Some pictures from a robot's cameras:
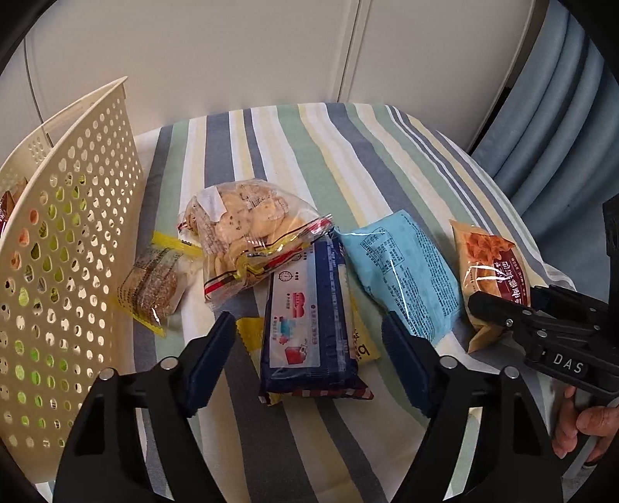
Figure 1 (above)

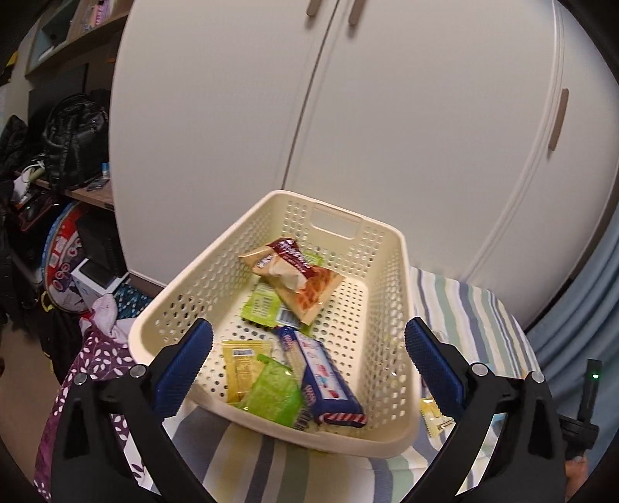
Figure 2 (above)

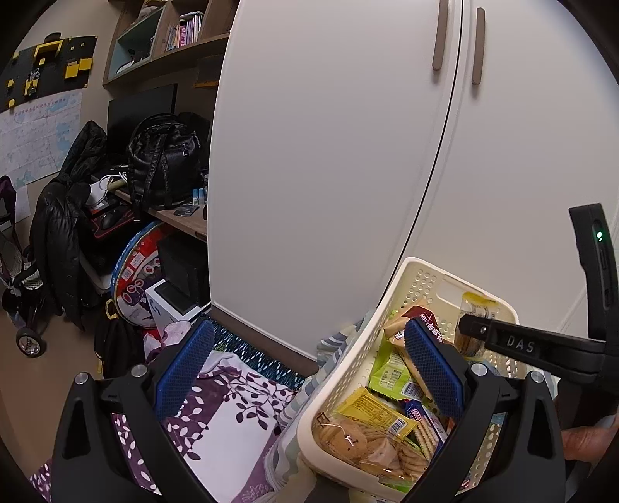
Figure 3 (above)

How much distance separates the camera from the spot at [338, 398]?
7.2 inches
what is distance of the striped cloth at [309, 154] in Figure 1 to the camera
9.3 inches
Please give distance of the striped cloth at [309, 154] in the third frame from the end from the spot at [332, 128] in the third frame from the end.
2.9 inches
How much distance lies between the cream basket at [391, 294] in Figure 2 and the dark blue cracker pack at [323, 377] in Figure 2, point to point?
4.9 inches
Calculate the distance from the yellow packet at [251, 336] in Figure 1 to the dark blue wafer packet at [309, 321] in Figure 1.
1.8 inches
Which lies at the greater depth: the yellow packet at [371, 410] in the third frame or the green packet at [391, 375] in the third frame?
The green packet
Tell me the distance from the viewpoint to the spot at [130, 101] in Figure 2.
11.9 inches
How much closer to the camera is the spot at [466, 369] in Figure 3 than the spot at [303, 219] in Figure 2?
10.5 inches
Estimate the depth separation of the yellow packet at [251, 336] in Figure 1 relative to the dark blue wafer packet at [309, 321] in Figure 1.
0.9 inches
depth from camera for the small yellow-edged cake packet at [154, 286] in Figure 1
4.7 inches
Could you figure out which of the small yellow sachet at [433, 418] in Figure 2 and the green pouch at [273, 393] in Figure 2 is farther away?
The small yellow sachet
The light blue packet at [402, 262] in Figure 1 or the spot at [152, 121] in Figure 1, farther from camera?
The spot at [152, 121] in Figure 1
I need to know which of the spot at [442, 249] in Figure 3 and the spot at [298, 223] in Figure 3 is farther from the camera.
The spot at [298, 223] in Figure 3
